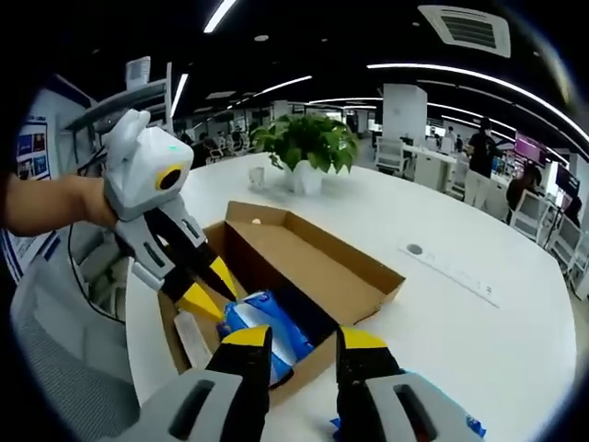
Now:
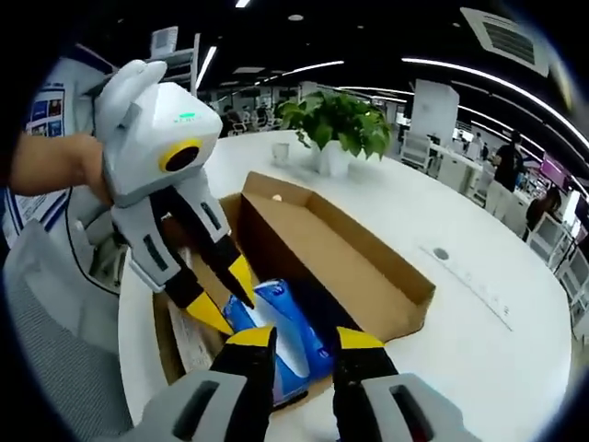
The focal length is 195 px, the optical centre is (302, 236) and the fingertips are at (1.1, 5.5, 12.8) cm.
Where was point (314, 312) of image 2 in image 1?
[297, 312]
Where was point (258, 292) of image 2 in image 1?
[247, 301]
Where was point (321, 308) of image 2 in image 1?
[303, 309]
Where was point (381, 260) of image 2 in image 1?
[353, 263]
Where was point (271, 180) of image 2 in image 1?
[250, 207]
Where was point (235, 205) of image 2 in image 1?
[219, 232]
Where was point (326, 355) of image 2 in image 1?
[311, 347]
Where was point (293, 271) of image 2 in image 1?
[274, 280]
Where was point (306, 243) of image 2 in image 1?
[285, 257]
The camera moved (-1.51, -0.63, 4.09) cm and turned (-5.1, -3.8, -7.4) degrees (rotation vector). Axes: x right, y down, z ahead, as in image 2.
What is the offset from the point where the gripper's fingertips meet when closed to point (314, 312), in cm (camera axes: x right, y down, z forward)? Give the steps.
Match in image 1: (297, 312)
Lens distortion: small
Corrected for the turn = (297, 312) rotated by (5.1, 3.8, 7.4) degrees = (302, 292)
Shift in y = 292 − 312 = -20 px
Pixels from centre = 292 − 236 = 56 px
Depth = (focal length × move down − pixels from centre × move ahead) ÷ shift = (195 × (-0.63) − 56 × 4.09) ÷ (-20) = (-122.85 − 229.04) ÷ (-20) = -351.89 ÷ (-20) = 17.6 cm
Right of the camera ≈ 1.1 cm
Down from the camera ≈ 7.2 cm
Offset = (right, down, depth) − fingertips = (1.1, 7.2, 17.6) − (1.1, 5.5, 12.8) = (0.0, 1.7, 4.8) cm
Would closing now pinch that exact spot? no
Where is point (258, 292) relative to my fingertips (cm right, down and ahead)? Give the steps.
Match in image 1: (247, 301)
Lens distortion: too large to triangulate
Depth by eye ≈ 18.6 cm
Right of the camera ≈ -4.5 cm
Down from the camera ≈ 5.6 cm
Offset = (right, down, depth) − fingertips = (-4.5, 5.6, 18.6) − (1.1, 5.5, 12.8) = (-5.6, 0.1, 5.8) cm
Would closing now pinch that exact spot? no
